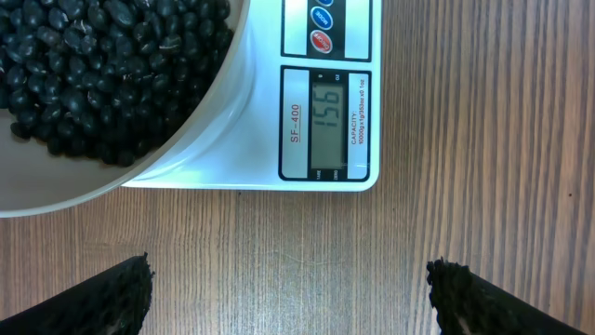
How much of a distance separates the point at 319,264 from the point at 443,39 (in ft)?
0.562

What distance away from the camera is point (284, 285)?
19.9cm

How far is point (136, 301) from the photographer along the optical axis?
8.7 cm

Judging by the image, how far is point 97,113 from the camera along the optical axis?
0.146 metres

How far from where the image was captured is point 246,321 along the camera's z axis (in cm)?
19.9

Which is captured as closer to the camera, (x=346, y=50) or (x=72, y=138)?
(x=72, y=138)

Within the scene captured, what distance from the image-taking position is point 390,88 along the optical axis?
20.0cm

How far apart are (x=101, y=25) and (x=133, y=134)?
0.175 feet

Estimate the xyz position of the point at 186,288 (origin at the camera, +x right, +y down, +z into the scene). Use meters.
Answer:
(-0.074, 0.080, 0.199)

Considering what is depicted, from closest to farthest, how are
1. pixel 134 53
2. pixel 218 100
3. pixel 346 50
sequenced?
pixel 218 100 < pixel 134 53 < pixel 346 50

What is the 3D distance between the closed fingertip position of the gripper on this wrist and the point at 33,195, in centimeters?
10.1

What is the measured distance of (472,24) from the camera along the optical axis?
20.0 cm

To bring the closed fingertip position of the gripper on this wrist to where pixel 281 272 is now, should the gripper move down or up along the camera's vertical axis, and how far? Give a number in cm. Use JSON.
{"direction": "down", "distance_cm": 3.5}

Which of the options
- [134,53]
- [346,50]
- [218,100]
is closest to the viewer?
[218,100]

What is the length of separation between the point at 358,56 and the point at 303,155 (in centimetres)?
6.9

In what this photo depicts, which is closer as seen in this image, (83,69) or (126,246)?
(83,69)

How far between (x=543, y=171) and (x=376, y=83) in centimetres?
13.0

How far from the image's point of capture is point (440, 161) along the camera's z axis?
20.0 cm

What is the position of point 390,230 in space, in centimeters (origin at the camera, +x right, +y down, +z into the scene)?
(6.1, 4.1, 20.0)

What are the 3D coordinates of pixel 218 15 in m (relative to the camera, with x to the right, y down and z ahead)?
(-0.040, -0.076, 0.149)

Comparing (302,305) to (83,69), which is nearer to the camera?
(83,69)

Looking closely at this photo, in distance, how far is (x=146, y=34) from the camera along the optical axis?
0.468 ft

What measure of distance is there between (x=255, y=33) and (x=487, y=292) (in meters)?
0.166

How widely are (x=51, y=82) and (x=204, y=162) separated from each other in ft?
0.265

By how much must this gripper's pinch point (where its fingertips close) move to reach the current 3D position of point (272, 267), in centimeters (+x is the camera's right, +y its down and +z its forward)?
(-1.6, 3.2, 10.4)

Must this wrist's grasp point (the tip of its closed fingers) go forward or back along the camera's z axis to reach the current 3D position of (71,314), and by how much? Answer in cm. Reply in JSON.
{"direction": "back", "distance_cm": 3.2}

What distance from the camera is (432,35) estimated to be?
200mm
